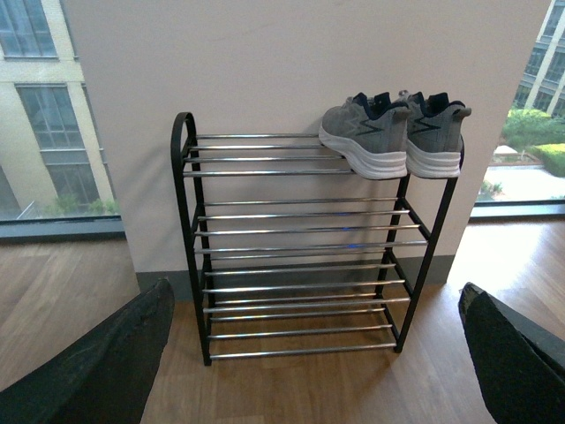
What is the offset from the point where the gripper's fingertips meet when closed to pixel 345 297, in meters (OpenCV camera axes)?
(0.158, 0.190, 0.826)

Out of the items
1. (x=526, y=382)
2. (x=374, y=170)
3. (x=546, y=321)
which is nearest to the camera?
(x=526, y=382)

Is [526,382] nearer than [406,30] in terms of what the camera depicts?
Yes

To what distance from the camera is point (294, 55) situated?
2.060ft

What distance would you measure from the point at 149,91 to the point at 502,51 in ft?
2.197

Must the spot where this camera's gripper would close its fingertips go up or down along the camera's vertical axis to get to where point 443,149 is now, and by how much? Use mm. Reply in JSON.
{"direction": "up", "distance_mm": 120}

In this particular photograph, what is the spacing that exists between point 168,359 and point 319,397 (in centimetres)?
35.9

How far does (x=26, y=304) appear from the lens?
105.1cm

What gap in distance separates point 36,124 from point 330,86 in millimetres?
978

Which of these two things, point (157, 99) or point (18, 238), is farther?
point (18, 238)

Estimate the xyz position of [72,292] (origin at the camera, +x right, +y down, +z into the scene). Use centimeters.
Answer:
(-65.3, 23.7, 109.0)

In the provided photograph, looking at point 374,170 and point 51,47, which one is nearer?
point 374,170

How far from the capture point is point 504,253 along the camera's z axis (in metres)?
1.192

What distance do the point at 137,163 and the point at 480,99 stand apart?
711mm

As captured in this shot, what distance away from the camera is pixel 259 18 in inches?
23.48

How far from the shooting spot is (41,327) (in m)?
0.970

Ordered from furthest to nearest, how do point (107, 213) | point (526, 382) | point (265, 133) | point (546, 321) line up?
point (107, 213)
point (546, 321)
point (265, 133)
point (526, 382)

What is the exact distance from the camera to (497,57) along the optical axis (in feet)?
2.187

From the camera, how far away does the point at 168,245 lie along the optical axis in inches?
33.26

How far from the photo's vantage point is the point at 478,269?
1112mm

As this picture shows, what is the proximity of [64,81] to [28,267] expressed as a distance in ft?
2.108

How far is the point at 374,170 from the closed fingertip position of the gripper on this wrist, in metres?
0.477

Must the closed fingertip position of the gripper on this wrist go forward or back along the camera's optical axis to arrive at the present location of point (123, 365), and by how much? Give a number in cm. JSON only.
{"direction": "back", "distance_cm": 2.7}

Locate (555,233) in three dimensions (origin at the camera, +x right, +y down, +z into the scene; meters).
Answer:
(1.017, 0.062, 1.295)

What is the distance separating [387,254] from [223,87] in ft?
1.885

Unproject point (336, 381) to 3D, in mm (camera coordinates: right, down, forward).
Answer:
(122, 367, 783)

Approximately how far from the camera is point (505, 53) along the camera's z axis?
0.663 meters
